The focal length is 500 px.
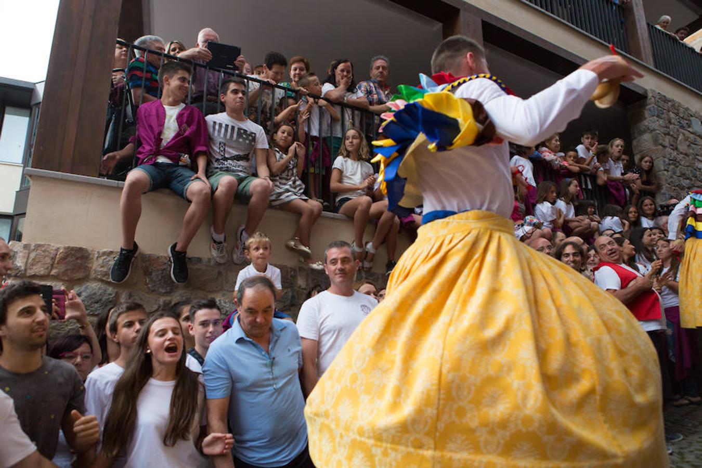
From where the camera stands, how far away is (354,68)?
8.98m

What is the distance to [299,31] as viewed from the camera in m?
7.93

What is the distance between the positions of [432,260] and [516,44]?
24.3ft

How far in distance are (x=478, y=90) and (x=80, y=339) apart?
8.03 ft

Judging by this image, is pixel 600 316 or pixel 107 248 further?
pixel 107 248

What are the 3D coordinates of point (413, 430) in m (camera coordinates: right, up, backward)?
(0.14, -0.44, -1.13)

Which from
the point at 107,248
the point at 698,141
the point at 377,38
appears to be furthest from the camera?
the point at 698,141

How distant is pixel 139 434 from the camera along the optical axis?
85.2 inches

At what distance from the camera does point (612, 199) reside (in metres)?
8.01

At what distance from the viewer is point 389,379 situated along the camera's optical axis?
48.0 inches

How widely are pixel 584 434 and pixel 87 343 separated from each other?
257 centimetres

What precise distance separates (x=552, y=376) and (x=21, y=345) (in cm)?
200

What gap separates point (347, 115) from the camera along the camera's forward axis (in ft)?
18.6

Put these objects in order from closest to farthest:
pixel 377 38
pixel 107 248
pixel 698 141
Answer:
pixel 107 248
pixel 377 38
pixel 698 141

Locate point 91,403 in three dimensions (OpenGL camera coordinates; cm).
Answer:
(-118, -77, -228)

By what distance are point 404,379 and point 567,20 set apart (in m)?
9.33

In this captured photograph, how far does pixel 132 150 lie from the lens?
13.8 ft

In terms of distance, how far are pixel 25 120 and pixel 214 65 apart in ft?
41.0

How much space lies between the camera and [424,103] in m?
1.41

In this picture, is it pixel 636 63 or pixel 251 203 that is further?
pixel 636 63

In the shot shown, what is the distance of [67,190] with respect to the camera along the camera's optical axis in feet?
11.7

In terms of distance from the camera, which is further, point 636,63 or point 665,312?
point 636,63

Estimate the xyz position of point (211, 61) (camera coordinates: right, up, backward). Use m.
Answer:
(-1.37, 1.70, -4.92)
